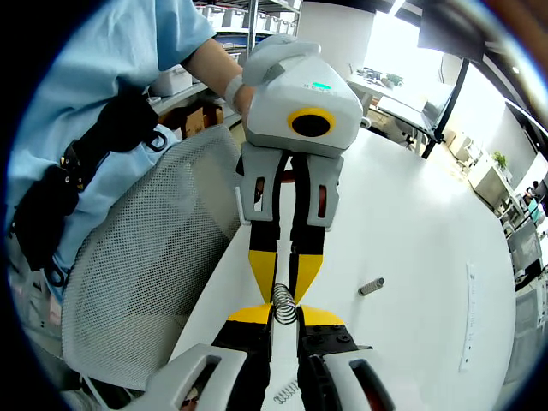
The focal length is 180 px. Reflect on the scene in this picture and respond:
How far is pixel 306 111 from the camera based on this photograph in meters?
0.087

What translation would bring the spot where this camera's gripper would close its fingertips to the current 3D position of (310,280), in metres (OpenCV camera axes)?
(0.020, -0.009, 0.020)

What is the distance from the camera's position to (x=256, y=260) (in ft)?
0.455

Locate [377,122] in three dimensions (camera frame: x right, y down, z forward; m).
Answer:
(1.666, -1.690, 2.554)

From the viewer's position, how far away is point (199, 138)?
9.43 inches

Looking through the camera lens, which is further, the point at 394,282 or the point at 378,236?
the point at 378,236

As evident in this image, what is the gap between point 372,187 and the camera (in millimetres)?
400

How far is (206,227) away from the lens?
0.292 metres

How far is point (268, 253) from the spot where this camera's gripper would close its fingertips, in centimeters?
3.9

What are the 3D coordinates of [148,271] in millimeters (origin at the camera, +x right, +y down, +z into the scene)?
(-191, 76, 201)

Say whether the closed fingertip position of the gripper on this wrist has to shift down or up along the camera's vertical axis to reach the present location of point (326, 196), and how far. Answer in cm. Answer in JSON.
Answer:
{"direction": "up", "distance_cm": 7.9}

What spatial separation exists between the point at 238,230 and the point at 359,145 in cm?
46.2

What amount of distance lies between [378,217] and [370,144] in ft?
1.068

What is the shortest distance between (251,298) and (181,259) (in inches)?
5.03

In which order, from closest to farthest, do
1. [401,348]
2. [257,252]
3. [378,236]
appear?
1. [257,252]
2. [401,348]
3. [378,236]

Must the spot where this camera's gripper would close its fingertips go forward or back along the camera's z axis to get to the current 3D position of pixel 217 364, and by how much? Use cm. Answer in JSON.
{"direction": "back", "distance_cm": 7.8}

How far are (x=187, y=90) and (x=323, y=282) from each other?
1494mm

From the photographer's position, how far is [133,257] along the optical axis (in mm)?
181

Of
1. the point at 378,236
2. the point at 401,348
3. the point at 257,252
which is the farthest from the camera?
the point at 378,236

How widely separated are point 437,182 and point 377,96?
1662 millimetres

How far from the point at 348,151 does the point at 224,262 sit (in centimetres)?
44.0

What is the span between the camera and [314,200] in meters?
0.143

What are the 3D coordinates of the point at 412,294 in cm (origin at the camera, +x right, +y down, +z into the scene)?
(24.1, 14.1, 25.3)

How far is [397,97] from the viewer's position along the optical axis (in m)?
1.492

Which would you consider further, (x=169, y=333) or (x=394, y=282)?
(x=394, y=282)

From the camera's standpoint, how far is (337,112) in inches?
3.39

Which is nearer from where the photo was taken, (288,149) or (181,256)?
(288,149)
